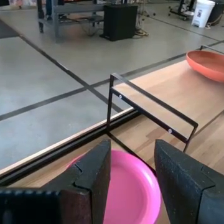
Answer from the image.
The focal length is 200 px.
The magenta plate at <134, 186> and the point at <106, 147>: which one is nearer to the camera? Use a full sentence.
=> Measured from the camera, the closer of the magenta plate at <134, 186> and the point at <106, 147> is the point at <106, 147>.
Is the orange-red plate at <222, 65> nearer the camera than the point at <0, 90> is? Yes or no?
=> yes
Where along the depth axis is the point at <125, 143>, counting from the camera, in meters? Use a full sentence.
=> Relative to the camera, the point at <125, 143> sits at a depth of 0.516 m.
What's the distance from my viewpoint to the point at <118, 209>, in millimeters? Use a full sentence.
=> Looking through the camera, the point at <118, 209> is about 377 mm away.
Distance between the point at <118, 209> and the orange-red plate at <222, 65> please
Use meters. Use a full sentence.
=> Measured point to point, the point at <118, 209> and the orange-red plate at <222, 65> are 0.494 m apart.
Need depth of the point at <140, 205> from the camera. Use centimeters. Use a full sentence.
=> The point at <140, 205> lies at roughly 38.7 cm from the camera.
